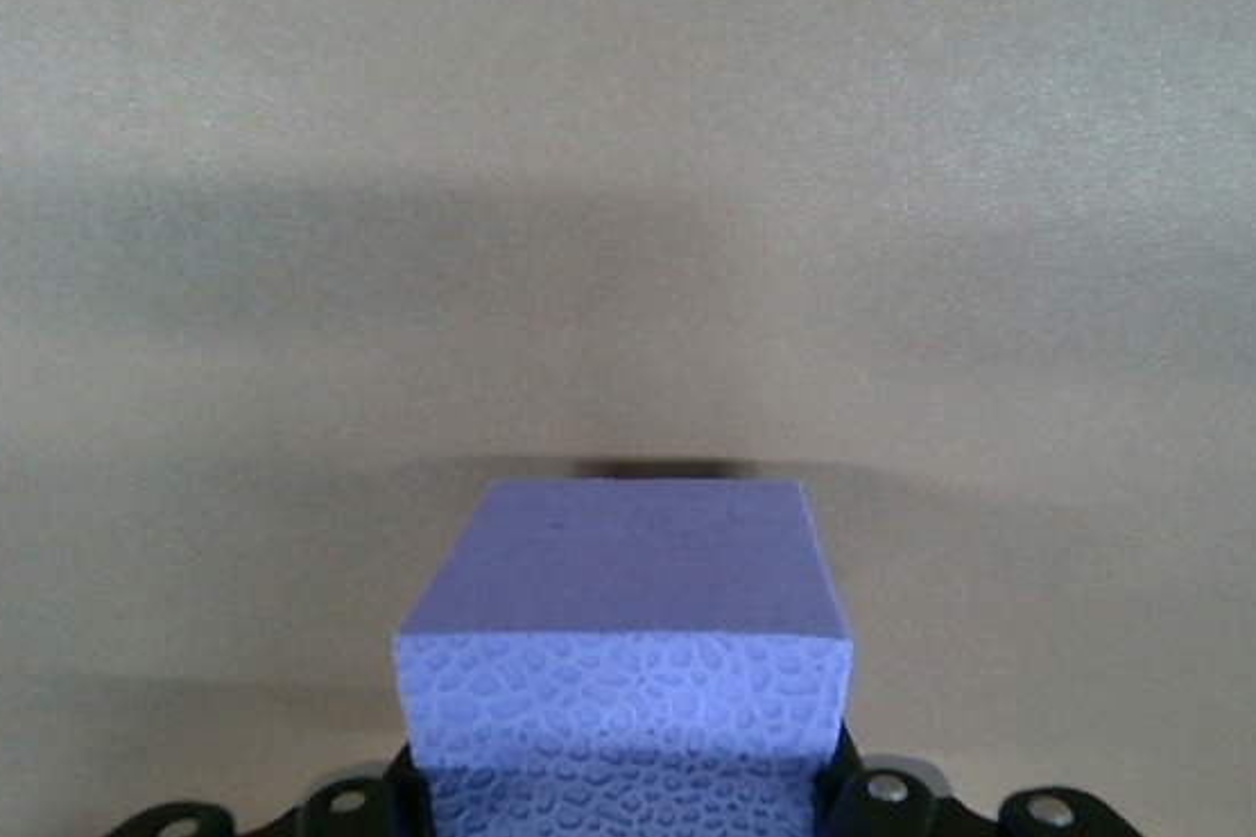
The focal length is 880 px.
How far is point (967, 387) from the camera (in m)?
0.187
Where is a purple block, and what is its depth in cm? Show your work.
Position in the image: (623, 657)
Opposite edges: (403, 703), (842, 703)
Span in the image = 842 − 403 = 439 px
Actual span ≈ 6.0 cm
Distance = focal length × actual span ÷ span in the image = 880 × 6.0 ÷ 439 = 12.0 cm
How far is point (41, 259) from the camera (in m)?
0.182
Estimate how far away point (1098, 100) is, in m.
0.174
